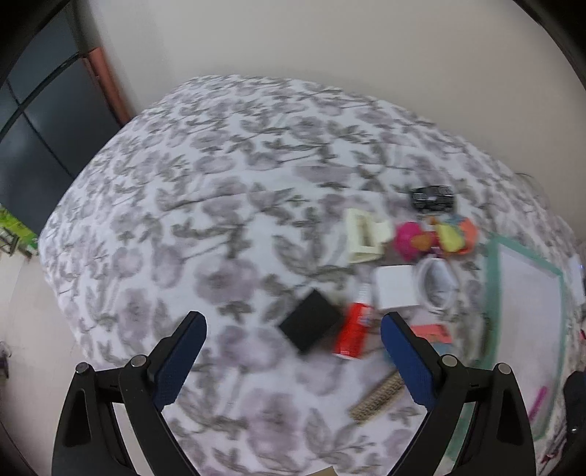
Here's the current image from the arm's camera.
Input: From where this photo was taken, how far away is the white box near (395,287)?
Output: Approx. 7.7 inches.
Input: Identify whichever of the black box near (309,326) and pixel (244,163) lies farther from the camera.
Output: Pixel (244,163).
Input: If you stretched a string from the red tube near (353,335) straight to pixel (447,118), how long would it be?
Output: Approx. 19.0 inches.
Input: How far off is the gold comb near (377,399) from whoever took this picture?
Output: Approx. 6.4 inches.
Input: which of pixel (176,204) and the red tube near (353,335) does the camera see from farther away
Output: Pixel (176,204).
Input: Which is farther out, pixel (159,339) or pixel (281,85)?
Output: Pixel (281,85).
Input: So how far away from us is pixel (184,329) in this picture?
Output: Approx. 3.6 inches.
